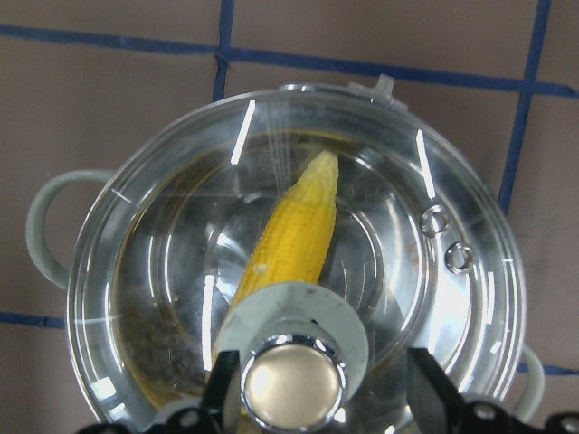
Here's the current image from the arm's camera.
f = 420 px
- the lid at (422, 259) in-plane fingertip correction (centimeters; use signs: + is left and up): (-7.8, 1.4)
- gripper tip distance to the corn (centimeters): 10.9
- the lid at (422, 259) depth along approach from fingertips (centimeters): 13.2
